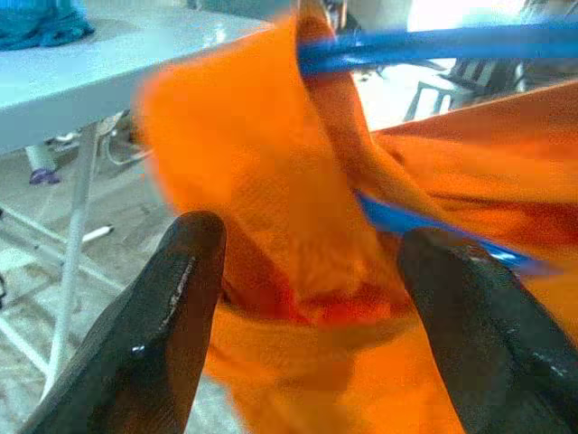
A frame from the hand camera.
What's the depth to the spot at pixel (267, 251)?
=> Roughly 10.2 cm from the viewpoint.
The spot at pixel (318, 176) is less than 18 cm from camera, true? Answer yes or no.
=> yes
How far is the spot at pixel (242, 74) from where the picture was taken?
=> Close to 8.6 cm.
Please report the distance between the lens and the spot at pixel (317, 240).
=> Estimated at 10.2 cm.
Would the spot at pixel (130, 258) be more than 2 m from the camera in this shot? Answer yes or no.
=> no
